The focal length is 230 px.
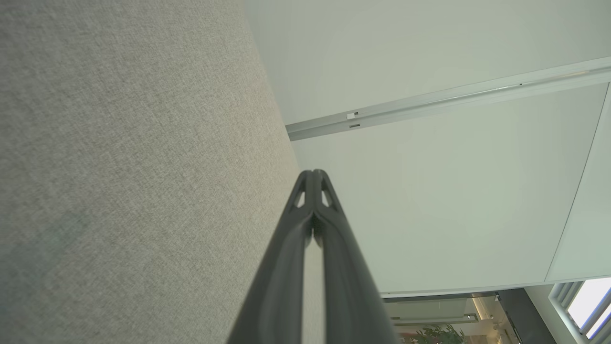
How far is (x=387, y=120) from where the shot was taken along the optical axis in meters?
0.747

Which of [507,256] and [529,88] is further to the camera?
[507,256]

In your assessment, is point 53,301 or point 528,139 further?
point 528,139

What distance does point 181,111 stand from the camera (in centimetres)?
19.2

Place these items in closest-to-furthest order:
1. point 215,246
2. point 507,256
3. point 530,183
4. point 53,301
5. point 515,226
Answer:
point 53,301 → point 215,246 → point 530,183 → point 515,226 → point 507,256

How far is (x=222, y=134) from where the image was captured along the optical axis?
0.240 metres

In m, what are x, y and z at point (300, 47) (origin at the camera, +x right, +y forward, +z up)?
(-0.015, 0.664, 0.333)

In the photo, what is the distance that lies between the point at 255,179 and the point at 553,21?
0.822 m

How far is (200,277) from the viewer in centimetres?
18.6

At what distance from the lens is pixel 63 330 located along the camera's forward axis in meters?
0.105

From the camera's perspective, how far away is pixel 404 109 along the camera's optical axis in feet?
2.364

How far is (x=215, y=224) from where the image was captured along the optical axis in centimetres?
21.0

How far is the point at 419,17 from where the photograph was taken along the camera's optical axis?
583 mm

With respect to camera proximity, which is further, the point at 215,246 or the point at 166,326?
the point at 215,246

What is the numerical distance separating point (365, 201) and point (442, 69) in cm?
53.2

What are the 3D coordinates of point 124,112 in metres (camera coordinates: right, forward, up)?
(-0.117, 0.147, 0.033)

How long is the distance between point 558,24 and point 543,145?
0.355 m

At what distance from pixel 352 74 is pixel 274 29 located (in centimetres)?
25.6

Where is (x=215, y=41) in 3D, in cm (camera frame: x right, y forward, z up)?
(-10.1, 25.9, 13.8)

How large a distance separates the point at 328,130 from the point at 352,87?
0.163 meters

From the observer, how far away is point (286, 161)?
415 mm

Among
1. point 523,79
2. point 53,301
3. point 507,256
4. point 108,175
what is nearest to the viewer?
point 53,301

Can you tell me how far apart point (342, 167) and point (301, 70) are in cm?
37.1
